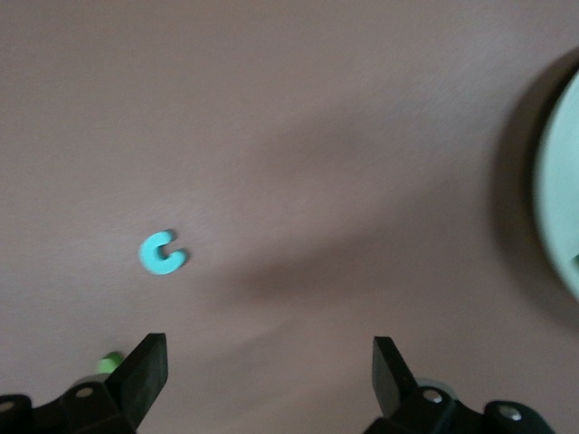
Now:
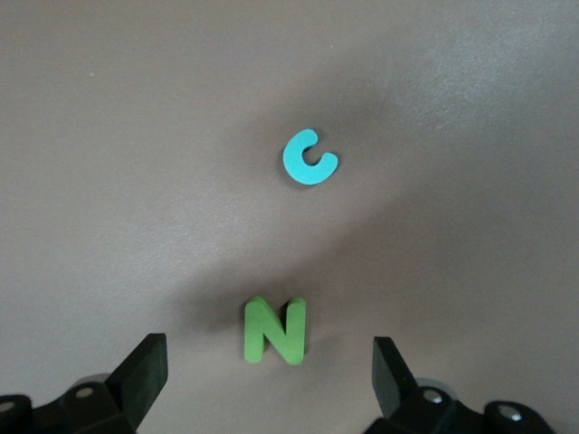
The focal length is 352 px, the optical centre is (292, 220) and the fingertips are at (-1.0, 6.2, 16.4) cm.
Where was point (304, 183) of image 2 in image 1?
[157, 273]
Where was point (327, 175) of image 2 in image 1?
[176, 267]
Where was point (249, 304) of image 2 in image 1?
[105, 359]
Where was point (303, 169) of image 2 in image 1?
[156, 263]
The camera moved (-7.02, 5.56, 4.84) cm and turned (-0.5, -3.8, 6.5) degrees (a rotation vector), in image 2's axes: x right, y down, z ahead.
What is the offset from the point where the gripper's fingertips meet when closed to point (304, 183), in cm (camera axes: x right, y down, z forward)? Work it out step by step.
Same point in image 1: (157, 273)
Lens distortion: small
Corrected for the turn = (157, 273) rotated by (0.5, 3.8, -6.5) degrees = (190, 282)
Parallax in x = 190 - 304 = -114 px
Pixels from centre = 190 - 292 = -102 px
Depth = (focal length * move right - pixels from centre * move ahead) / parallax = (352 * (-7.02) - (-102) * 4.84) / (-114) = (-2471.04 - (-493.68)) / (-114) = -1977.36 / (-114) = 17.3 cm
Right of the camera = (x - centre x) * depth / focal length = (304 - 292) * 17.3 / 352 = 0.6 cm
Down from the camera = (y - centre y) * depth / focal length = (183 - 220) * 17.3 / 352 = -1.8 cm
From the fingertips = (right, down, depth) - fingertips = (0.6, -1.8, 17.3) - (-1.0, 6.2, 16.4) = (1.6, -8.0, 0.9) cm
Between the fingers? no
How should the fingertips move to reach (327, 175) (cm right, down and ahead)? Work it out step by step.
Same point in image 1: (176, 267)
Lens distortion: small
Corrected for the turn = (176, 267) rotated by (0.5, 3.8, -6.5) degrees = (207, 274)
Parallax in x = 207 - 327 = -120 px
Pixels from centre = 207 - 292 = -85 px
Depth = (focal length * move right - pixels from centre * move ahead) / parallax = (352 * (-7.02) - (-85) * 4.84) / (-120) = (-2471.04 - (-411.4)) / (-120) = -2059.64 / (-120) = 17.2 cm
Right of the camera = (x - centre x) * depth / focal length = (327 - 292) * 17.2 / 352 = 1.7 cm
Down from the camera = (y - centre y) * depth / focal length = (175 - 220) * 17.2 / 352 = -2.2 cm
From the fingertips = (right, down, depth) - fingertips = (1.7, -2.2, 17.2) - (-1.0, 6.2, 16.4) = (2.7, -8.4, 0.8) cm
Between the fingers? no
